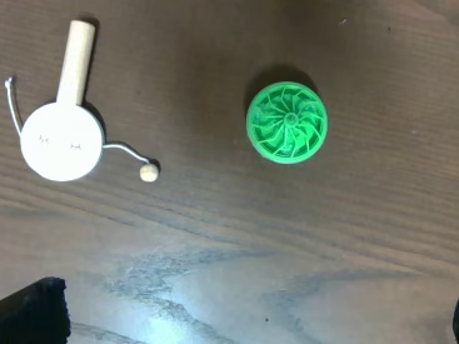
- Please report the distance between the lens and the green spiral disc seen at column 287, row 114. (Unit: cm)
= 25.2
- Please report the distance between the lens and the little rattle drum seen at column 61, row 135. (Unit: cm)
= 25.8
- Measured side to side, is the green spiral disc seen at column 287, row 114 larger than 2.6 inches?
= no
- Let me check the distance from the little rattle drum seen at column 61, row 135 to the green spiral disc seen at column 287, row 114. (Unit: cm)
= 14.4
